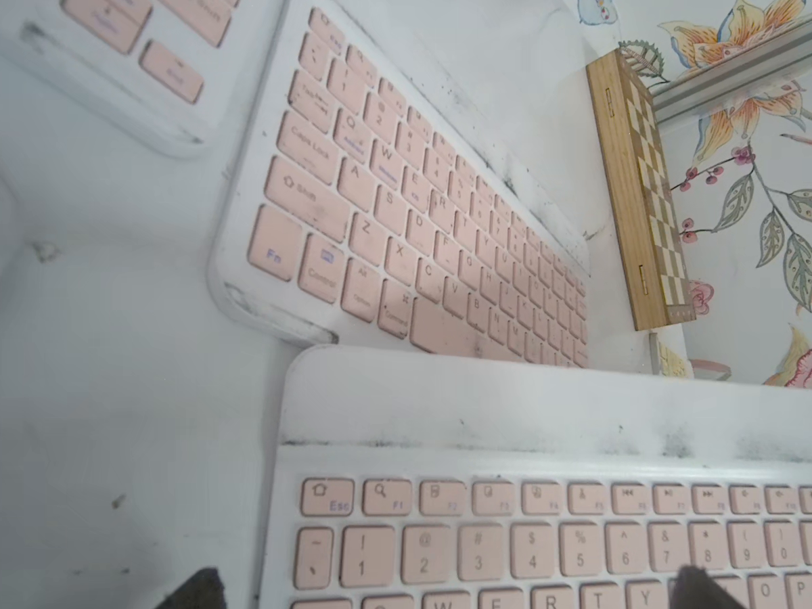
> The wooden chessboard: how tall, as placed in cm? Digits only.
3.0
